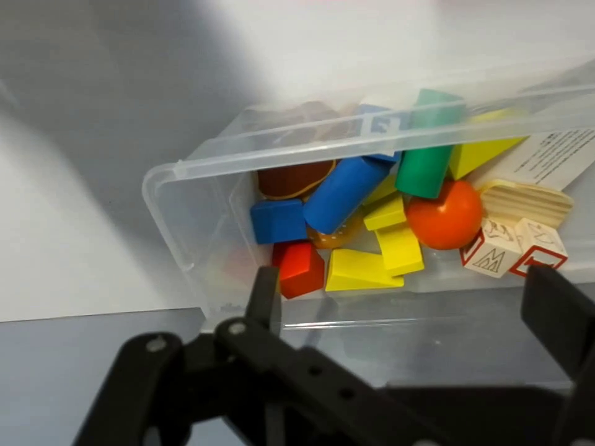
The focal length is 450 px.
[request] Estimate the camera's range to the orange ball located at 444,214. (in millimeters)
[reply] around 298 mm
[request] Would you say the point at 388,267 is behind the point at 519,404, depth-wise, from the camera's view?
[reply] yes
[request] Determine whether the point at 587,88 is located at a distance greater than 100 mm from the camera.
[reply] yes
